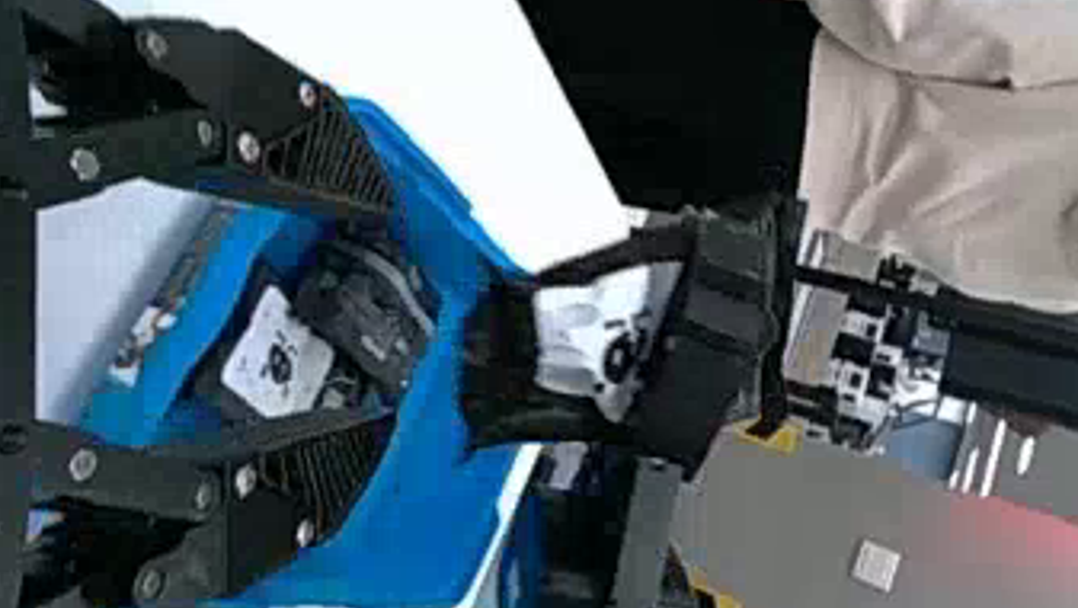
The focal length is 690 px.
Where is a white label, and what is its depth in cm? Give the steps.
Location: (279, 363)
Edges: (257, 408), (301, 324)
Apparent size = √((301 - 257)² + (408 - 324)²) = 95 px
Real size ≈ 5.1 cm
Distance = focal length × real size / apparent size = 690 × 5.1 / 95 = 37.0 cm
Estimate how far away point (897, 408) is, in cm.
802.9
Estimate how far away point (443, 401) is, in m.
0.553
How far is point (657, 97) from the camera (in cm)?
107.4
